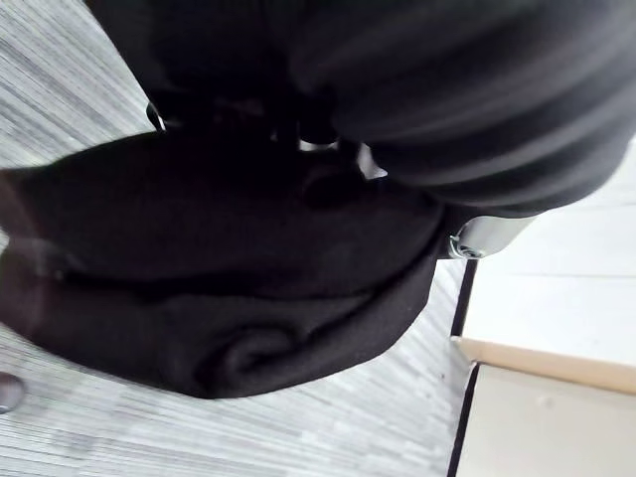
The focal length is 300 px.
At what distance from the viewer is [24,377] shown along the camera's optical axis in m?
0.455

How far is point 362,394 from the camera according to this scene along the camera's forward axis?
3.429 ft

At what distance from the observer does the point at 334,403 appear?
94.7 centimetres

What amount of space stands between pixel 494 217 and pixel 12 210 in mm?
179

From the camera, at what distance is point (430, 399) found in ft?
4.710

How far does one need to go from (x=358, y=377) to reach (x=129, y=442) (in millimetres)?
681

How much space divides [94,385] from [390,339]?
62.2 centimetres

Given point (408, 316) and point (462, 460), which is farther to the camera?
point (462, 460)

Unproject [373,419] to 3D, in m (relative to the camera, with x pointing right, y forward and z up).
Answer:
(0.172, 1.096, -0.630)

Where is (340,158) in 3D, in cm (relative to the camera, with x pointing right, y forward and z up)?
(0.5, 10.8, 3.2)

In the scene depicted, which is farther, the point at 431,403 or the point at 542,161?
the point at 431,403

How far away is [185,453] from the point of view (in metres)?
0.606

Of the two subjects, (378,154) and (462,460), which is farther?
(462,460)

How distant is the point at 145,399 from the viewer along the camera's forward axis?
564 mm

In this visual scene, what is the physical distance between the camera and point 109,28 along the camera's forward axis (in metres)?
0.095

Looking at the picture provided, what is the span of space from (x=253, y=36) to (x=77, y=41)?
2.214 feet

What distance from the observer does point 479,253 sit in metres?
0.096

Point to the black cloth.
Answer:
(229,268)
